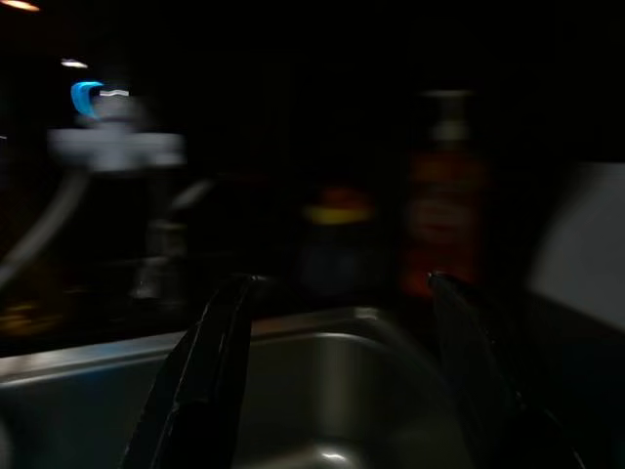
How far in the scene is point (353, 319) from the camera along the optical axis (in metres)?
0.51

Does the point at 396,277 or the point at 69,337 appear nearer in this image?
the point at 69,337

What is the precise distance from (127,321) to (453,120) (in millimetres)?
471

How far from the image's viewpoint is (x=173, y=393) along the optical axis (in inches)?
2.55

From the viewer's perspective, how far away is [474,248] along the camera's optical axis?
0.49 meters

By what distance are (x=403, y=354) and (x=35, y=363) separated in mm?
399

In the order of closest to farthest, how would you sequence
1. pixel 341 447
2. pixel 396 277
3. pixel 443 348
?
pixel 443 348 < pixel 341 447 < pixel 396 277

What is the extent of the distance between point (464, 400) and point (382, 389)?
399mm

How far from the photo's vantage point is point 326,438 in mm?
496

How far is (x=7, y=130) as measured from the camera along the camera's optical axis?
41.4 centimetres

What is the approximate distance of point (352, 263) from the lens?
54.1 centimetres

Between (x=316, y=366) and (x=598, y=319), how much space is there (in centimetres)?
34.0

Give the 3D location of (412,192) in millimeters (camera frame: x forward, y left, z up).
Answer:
(511, -128, 43)

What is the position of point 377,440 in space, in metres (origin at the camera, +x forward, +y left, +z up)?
(0.451, -0.073, -0.247)

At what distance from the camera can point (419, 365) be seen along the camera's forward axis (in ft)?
1.35

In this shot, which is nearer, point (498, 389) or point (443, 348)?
point (498, 389)

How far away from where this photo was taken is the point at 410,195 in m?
0.51

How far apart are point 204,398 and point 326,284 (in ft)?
1.59

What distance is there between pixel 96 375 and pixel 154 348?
0.210ft

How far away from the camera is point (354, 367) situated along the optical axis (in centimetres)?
47.6

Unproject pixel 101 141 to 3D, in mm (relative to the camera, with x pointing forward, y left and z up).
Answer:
(300, 162, 65)

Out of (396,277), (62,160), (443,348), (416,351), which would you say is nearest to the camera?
(443,348)

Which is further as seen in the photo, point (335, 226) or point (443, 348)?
point (335, 226)
